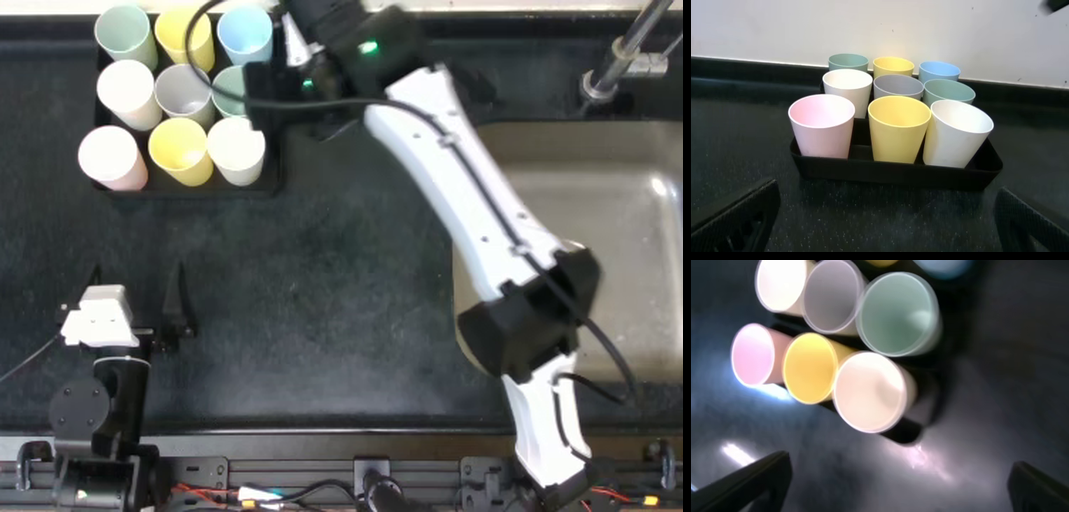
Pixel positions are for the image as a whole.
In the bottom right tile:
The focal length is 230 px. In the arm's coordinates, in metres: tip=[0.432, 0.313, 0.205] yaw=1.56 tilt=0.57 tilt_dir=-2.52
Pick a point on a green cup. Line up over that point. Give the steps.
Green cup: pixel (897, 312)
Where the gripper would land: (957, 409)
Gap right in the image ≈ -0.054 m
Gap up in the image ≈ 0.100 m
Image right, in the arm's axes = (cos(yaw), sin(yaw)) = (cos(1.56), sin(1.56)) = (0.011, 1.000)
Image up, in the arm's axes = (-sin(yaw), cos(yaw)) = (-1.000, 0.011)
Move = gap right × image right + gap up × image up = -0.054 × (0.011, 1.000) + 0.100 × (-1.000, 0.011) = (-0.101, -0.053) m
Target = tip + move = (0.432, 0.313) + (-0.101, -0.053) = (0.331, 0.260) m
Distance to move = √((-0.101)² + (-0.053)²) = 0.114 m
Lined up before moving (within 0.02 m)? 0.114 ≥ 0.02, so no
